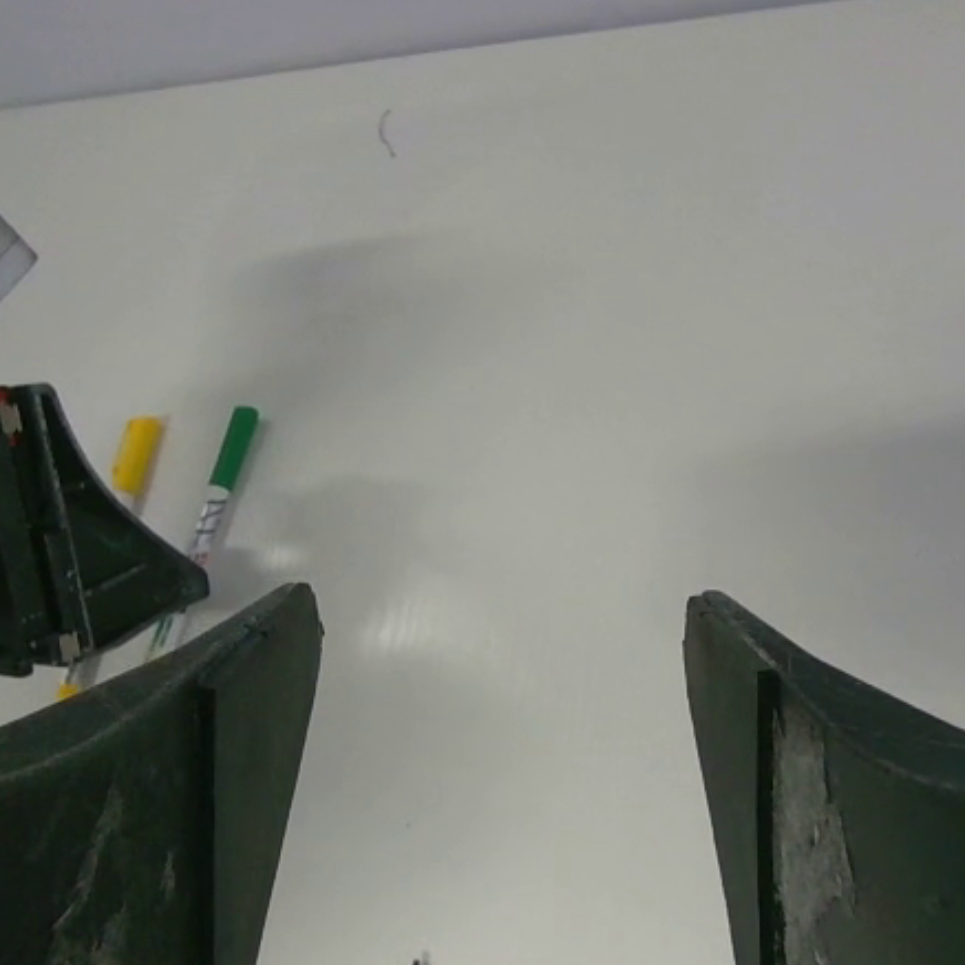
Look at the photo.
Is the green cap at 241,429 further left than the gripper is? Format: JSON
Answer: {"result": true}
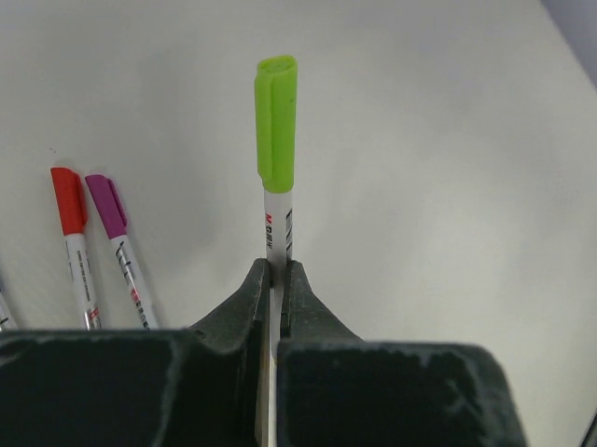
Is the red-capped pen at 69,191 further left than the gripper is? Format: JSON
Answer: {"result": true}
